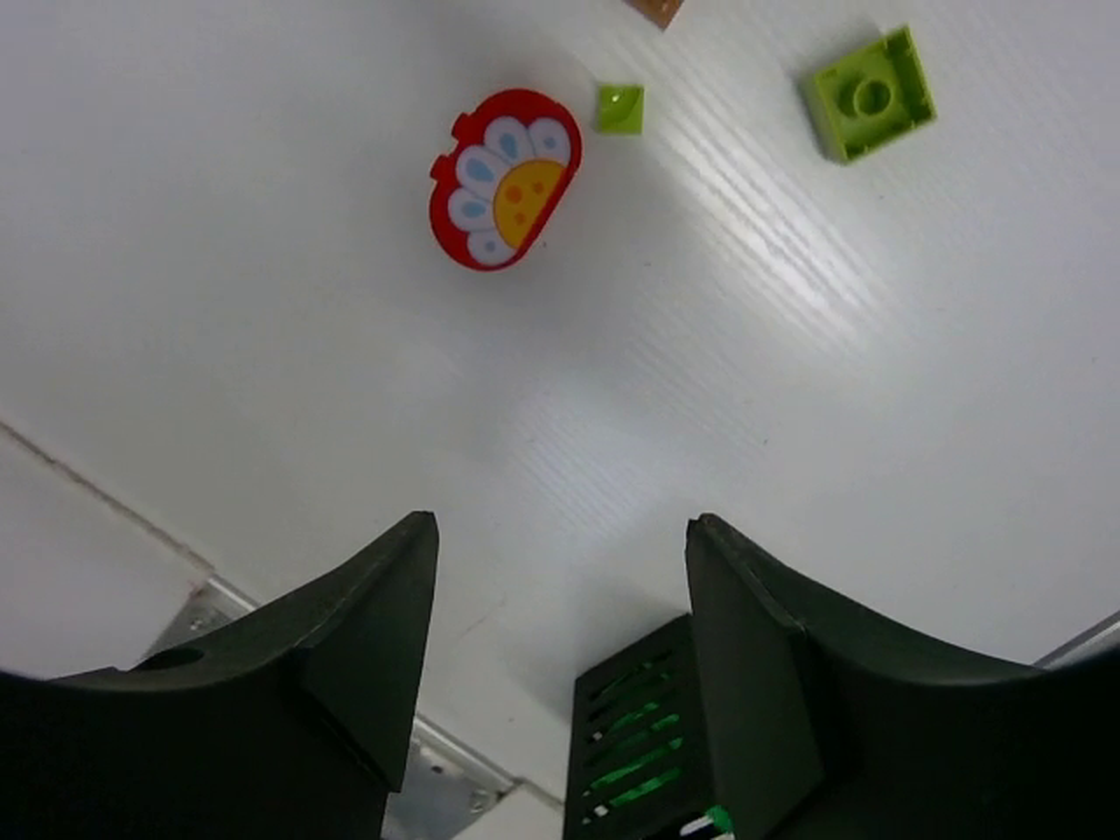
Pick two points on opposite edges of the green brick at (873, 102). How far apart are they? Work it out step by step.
Actual size ≈ 3.1 cm
Edge pixels: (850, 57), (892, 139)
Size in pixels = √((892 - 850)² + (139 - 57)²) = 92 px
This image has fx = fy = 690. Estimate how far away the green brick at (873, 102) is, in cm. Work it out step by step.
Distance from the camera = focal length × actual size / size in pixels = 690 × 3.1 / 92 = 23.2 cm
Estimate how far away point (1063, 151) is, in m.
0.246
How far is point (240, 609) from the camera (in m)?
0.353
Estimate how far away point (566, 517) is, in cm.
32.1
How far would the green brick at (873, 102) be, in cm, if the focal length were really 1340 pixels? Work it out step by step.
Distance from the camera = focal length × actual size / size in pixels = 1340 × 3.1 / 92 = 45.2 cm
